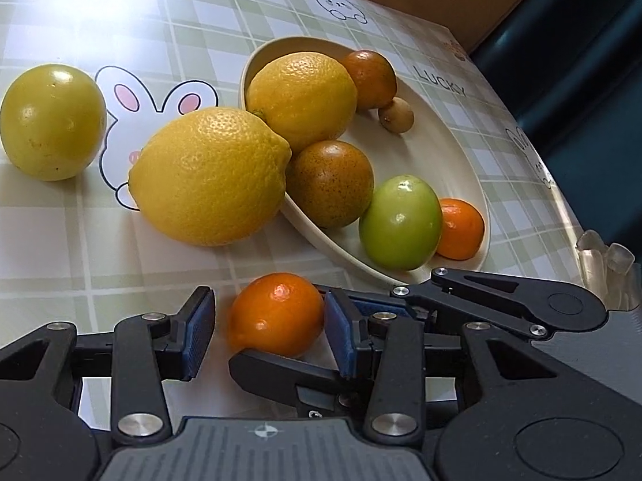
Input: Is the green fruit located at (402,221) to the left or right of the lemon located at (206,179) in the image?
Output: right
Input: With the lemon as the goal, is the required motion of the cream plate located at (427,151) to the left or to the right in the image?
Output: left
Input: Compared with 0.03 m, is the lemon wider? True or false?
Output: true
